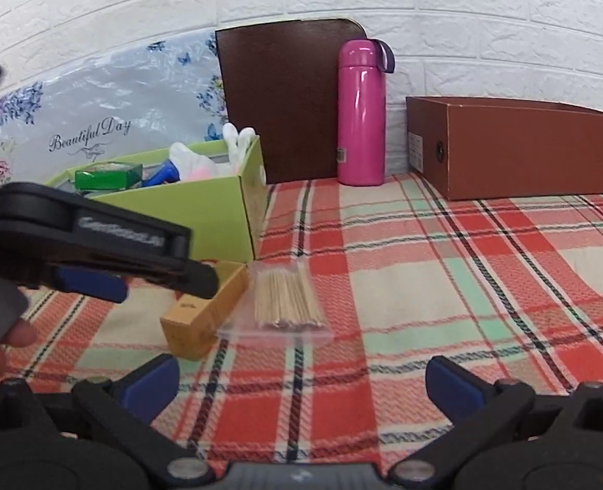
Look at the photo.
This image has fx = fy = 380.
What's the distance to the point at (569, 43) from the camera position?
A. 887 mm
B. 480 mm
B. 480 mm
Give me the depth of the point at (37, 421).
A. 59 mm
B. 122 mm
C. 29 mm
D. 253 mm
A. 59 mm
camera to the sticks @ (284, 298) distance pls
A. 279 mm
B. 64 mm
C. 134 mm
A. 279 mm
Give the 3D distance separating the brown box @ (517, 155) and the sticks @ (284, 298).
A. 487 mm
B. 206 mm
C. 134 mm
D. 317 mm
D. 317 mm
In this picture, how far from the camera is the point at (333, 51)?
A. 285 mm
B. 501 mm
B. 501 mm
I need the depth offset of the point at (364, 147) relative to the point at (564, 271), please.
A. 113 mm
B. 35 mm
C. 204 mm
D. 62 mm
C. 204 mm
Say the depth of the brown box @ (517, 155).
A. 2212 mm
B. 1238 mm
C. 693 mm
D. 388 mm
D. 388 mm
